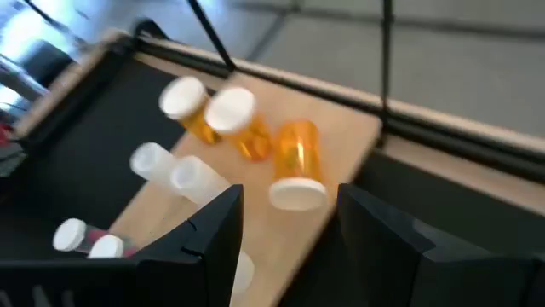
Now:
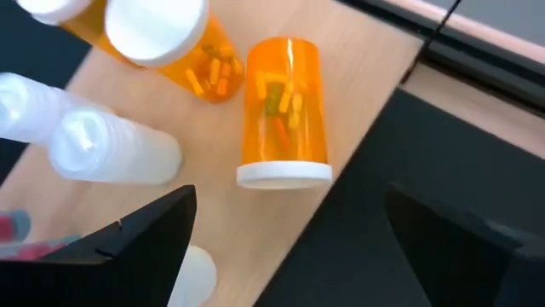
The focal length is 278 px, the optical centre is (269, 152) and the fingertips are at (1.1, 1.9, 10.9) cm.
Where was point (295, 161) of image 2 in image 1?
[302, 178]
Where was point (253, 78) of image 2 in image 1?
[279, 142]
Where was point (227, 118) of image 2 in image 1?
[264, 172]
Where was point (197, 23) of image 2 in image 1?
[251, 113]
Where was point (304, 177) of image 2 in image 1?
[307, 187]
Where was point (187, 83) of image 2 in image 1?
[241, 150]
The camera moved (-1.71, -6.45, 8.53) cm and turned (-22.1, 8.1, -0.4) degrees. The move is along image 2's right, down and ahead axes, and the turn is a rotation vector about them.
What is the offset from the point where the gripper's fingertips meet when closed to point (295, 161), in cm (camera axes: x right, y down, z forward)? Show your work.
Match in image 1: (302, 178)
Lens distortion: small
Corrected for the turn = (302, 178) rotated by (22.1, -8.1, 0.4) degrees = (263, 68)
Shift in y = 68 − 161 = -93 px
Pixels from centre = 68 − 152 = -84 px
Depth = (focal length × move down − pixels from centre × move ahead) ÷ shift = (278 × (-6.45) − (-84) × 8.53) ÷ (-93) = (-1793.1 − (-716.52)) ÷ (-93) = -1076.58 ÷ (-93) = 11.6 cm
Right of the camera = (x − centre x) × depth ÷ focal length = (295 − 269) × 11.6 ÷ 278 = 1.1 cm
Down from the camera = (y − centre y) × depth ÷ focal length = (161 − 152) × 11.6 ÷ 278 = 0.4 cm
From the fingertips = (right, down, depth) − fingertips = (1.1, 0.4, 11.6) − (1.1, 1.9, 10.9) = (0.0, -1.5, 0.7) cm
Would the fingertips close on that exact spot? maybe
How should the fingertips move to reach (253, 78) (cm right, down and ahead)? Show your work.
Match in image 1: (279, 142)
Lens distortion: small
Corrected for the turn = (279, 142) rotated by (22.1, -8.1, 0.4) degrees = (239, 27)
Shift in y = 27 − 78 = -51 px
Pixels from centre = 27 − 152 = -125 px
Depth = (focal length × move down − pixels from centre × move ahead) ÷ shift = (278 × (-6.45) − (-125) × 8.53) ÷ (-51) = (-1793.1 − (-1066.25)) ÷ (-51) = -726.85 ÷ (-51) = 14.3 cm
Right of the camera = (x − centre x) × depth ÷ focal length = (253 − 269) × 14.3 ÷ 278 = -0.8 cm
Down from the camera = (y − centre y) × depth ÷ focal length = (78 − 152) × 14.3 ÷ 278 = -3.8 cm
From the fingertips = (right, down, depth) − fingertips = (-0.8, -3.8, 14.3) − (1.1, 1.9, 10.9) = (-1.9, -5.7, 3.4) cm
Would the fingertips close on that exact spot? no
